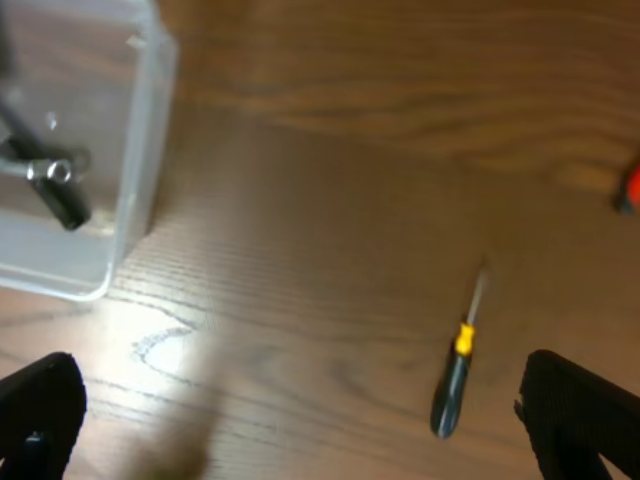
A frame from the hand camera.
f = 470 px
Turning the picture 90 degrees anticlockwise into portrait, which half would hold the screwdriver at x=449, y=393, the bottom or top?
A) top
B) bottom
A
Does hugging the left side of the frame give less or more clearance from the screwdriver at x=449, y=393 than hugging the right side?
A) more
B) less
A
